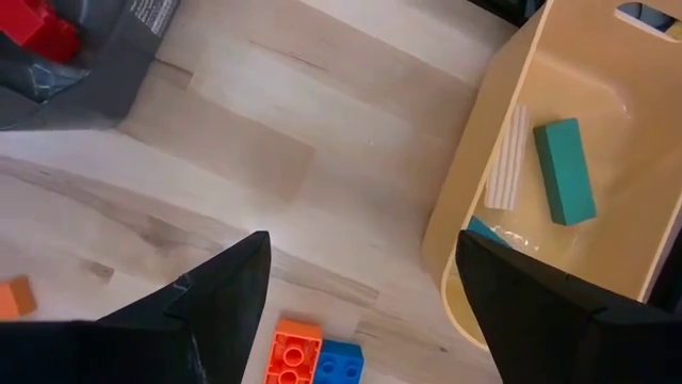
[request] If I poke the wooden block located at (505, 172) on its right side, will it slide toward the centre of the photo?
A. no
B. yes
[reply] B
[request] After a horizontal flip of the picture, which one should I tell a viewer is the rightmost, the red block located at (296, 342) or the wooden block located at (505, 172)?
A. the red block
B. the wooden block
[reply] A
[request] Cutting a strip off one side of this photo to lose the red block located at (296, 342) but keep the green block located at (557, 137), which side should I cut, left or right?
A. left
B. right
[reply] A
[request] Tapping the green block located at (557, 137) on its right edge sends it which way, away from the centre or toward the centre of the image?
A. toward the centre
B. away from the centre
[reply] A
